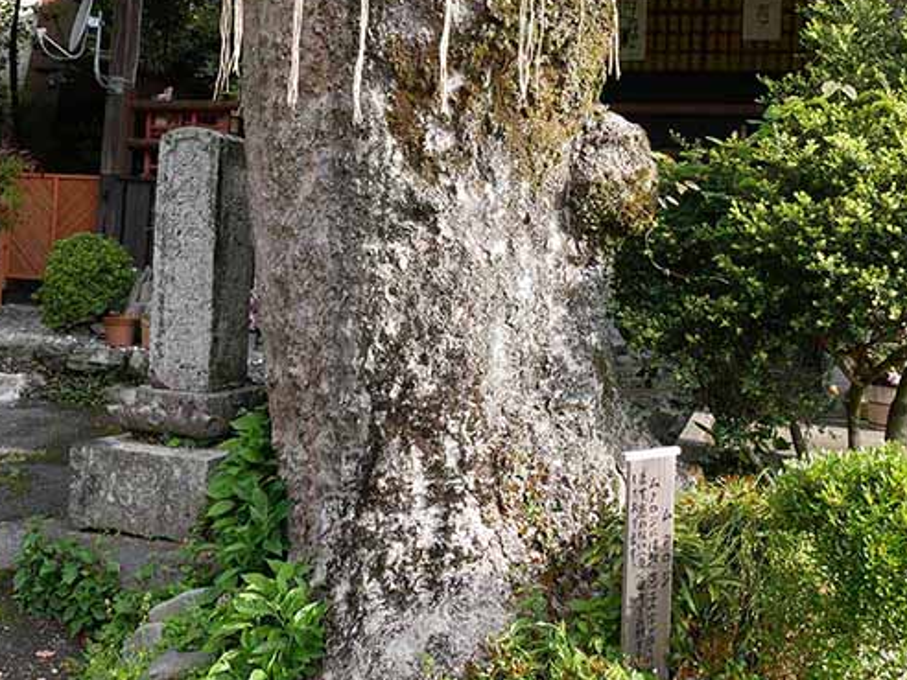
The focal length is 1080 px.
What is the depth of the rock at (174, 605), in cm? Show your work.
Edges: (147, 621), (209, 590)
True size ≈ 22.2 cm
Size in pixels = √((209 − 147)² + (621 − 590)²) = 69 px
Depth = focal length × true size / size in pixels = 1080 × 22.2 / 69 = 347.5 cm
